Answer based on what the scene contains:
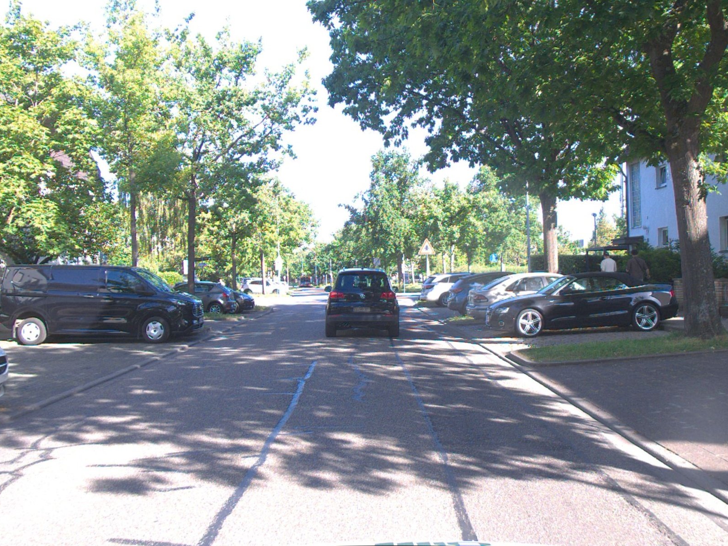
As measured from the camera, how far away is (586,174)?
23582 millimetres

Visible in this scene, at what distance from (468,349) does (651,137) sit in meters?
5.38

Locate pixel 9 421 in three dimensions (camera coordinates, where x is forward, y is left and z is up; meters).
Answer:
(9.28, 4.37, -1.75)

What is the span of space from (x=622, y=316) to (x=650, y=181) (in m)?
19.9

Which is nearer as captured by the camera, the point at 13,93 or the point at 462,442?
the point at 462,442

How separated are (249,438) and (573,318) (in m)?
11.4

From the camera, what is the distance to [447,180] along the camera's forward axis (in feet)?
127

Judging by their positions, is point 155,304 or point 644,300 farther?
point 155,304

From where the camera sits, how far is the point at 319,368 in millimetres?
12176

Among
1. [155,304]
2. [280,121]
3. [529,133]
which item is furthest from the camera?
[280,121]

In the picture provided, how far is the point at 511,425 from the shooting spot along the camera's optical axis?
755 centimetres

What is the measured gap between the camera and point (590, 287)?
18250 mm

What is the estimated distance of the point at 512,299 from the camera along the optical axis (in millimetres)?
17393

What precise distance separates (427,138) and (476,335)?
11895mm

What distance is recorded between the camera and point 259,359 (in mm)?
14076

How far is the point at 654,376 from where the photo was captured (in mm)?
10058

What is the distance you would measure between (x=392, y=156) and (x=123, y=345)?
47.0 metres

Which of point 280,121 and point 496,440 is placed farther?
point 280,121

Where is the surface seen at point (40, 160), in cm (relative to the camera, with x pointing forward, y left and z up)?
(2180, 941, 312)

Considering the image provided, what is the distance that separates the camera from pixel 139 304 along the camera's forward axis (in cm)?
1902

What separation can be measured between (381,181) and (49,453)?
5679cm

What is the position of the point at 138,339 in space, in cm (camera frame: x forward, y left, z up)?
(2034, 614, -174)

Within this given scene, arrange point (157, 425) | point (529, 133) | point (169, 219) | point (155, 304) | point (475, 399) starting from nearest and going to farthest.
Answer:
point (157, 425)
point (475, 399)
point (155, 304)
point (529, 133)
point (169, 219)
